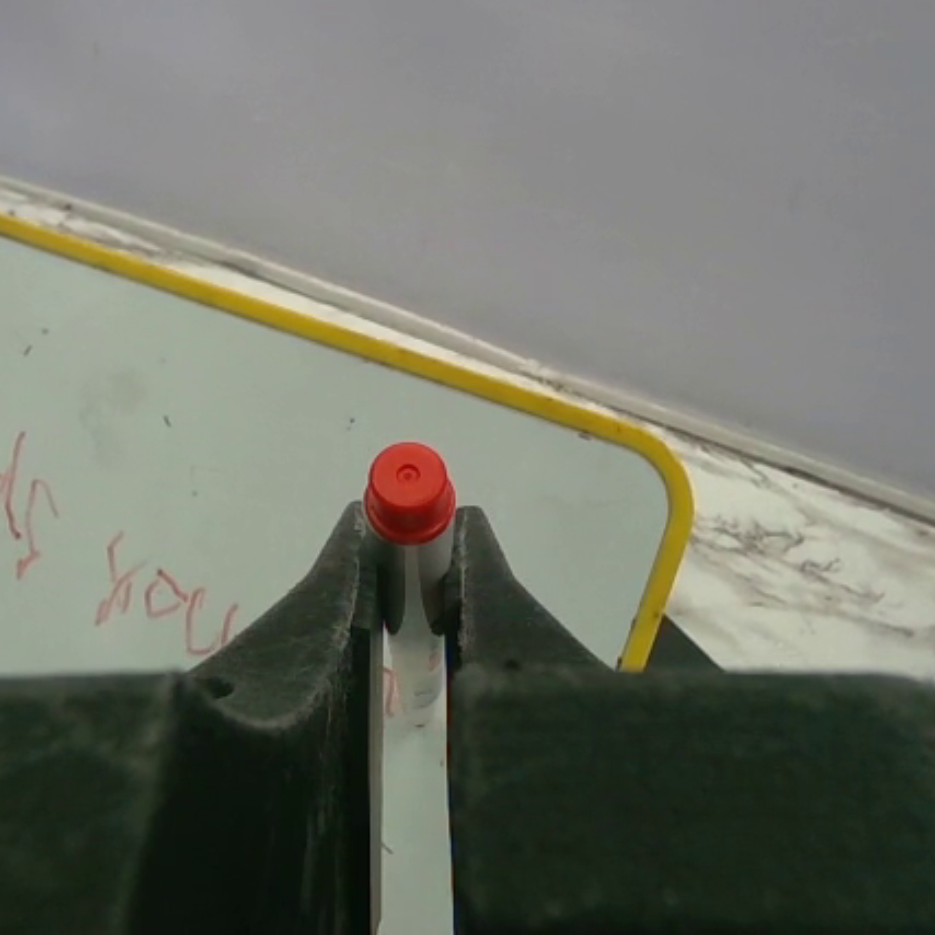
The red marker cap: how wide, in cm? A rough figure will do.
Answer: 1
Which one is deeper in the image, the whiteboard or the red marker cap?
Answer: whiteboard
